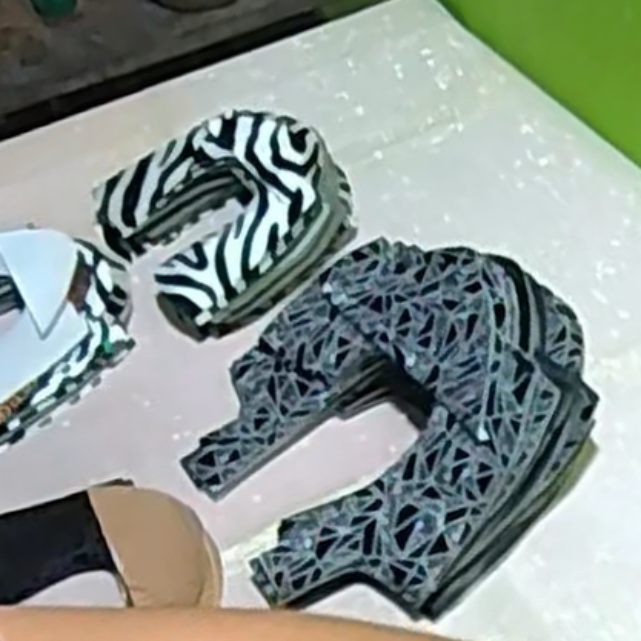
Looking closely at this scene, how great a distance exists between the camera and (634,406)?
2.343 feet

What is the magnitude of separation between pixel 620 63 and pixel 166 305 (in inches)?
14.30

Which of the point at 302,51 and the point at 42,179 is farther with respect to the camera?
the point at 302,51

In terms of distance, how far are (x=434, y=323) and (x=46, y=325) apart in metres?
0.245

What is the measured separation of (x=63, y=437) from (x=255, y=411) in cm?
12.3

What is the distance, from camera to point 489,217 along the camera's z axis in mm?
841

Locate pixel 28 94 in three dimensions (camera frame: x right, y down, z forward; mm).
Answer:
(-254, -196, 977)

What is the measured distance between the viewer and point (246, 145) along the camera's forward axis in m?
0.810

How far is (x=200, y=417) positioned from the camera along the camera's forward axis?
714mm

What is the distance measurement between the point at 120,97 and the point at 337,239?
26.0 centimetres

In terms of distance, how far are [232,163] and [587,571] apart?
364mm

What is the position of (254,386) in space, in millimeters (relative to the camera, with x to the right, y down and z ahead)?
(-41, 40, 716)

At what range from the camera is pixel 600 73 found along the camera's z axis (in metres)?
0.863

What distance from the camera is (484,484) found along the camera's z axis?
2.019ft

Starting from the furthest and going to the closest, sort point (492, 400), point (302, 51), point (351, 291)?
point (302, 51)
point (351, 291)
point (492, 400)

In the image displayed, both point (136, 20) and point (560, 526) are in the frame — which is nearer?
point (560, 526)

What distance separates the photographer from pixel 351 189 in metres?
0.869

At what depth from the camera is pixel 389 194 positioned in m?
0.866

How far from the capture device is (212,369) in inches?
29.43

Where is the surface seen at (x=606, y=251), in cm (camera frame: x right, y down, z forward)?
(19.4, -4.8, 80.6)

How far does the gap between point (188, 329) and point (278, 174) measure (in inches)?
4.79

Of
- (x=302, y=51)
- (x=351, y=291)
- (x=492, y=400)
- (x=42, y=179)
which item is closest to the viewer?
(x=492, y=400)

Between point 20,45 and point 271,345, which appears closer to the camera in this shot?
point 271,345
